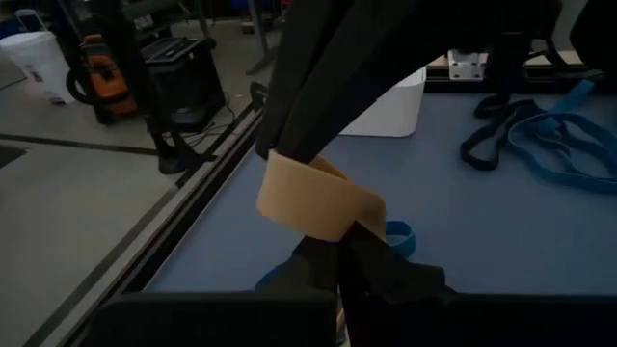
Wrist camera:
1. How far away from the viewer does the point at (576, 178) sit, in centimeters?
32.5 cm
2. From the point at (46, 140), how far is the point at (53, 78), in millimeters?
689 mm
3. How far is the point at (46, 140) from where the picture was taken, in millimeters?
2457 mm
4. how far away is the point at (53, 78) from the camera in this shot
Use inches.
108.6 in
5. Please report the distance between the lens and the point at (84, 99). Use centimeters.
251.4 cm
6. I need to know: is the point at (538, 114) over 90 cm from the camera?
no
